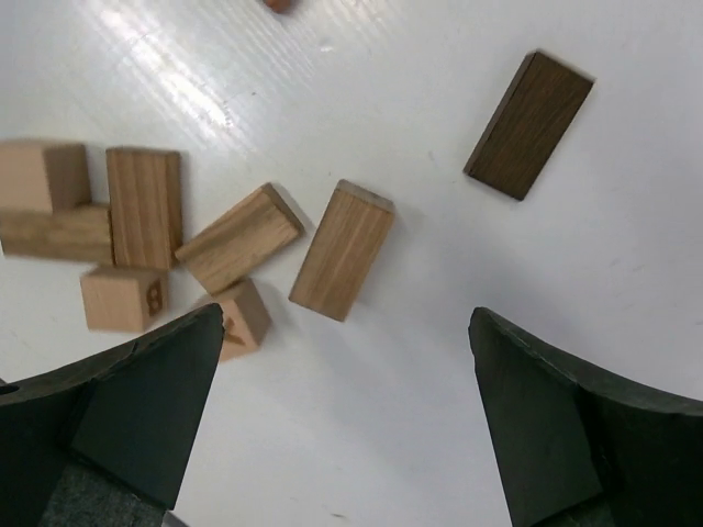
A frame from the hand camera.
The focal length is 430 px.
Q: Which way should I push the dark brown bar located at (529, 123) to get it closer to the tan bar located at (342, 250): left or right, from the camera's view?
A: left
Q: If the camera turned toward the dark brown bar located at (529, 123) and badly overshot, from which edge of the view would the dark brown bar located at (529, 123) leave, right or left?
A: left
Q: If your eyes travel up the frame, which of the dark brown bar located at (529, 123) or the tan bar located at (342, 250) is the final one they meet?
A: the dark brown bar
